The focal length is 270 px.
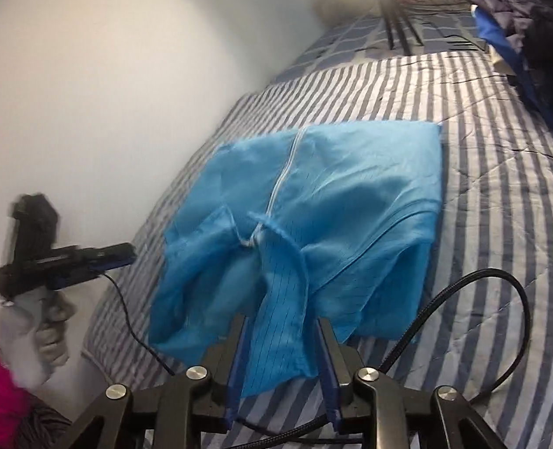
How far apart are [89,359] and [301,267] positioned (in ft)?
1.457

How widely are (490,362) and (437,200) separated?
0.119 metres

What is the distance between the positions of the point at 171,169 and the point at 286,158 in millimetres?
391

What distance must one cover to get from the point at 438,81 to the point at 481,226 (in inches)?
11.57

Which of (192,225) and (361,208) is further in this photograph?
(192,225)

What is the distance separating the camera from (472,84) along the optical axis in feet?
0.949

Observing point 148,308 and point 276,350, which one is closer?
point 276,350

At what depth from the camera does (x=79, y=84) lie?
0.390 meters

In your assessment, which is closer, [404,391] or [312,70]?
[404,391]

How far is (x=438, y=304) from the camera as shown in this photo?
0.158 metres

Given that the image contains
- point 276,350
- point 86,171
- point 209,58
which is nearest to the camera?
point 276,350

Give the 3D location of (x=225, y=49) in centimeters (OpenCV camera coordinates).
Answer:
(-13.8, -49.4, 62.8)

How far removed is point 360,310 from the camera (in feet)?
0.518

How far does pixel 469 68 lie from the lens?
0.314 m

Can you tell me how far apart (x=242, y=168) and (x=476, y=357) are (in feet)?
1.014

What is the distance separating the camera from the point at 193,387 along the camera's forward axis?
2.57 inches

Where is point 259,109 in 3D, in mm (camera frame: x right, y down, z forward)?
(-37, -264, 573)

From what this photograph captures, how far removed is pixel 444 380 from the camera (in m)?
0.127

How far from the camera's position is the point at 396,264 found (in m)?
0.166

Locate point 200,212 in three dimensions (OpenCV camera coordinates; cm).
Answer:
(-9.2, -1.5, 31.8)

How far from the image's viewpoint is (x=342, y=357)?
0.085 metres

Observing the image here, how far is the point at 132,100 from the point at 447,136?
1.928 feet

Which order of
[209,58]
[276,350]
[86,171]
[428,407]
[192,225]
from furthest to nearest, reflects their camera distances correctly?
1. [209,58]
2. [86,171]
3. [192,225]
4. [276,350]
5. [428,407]
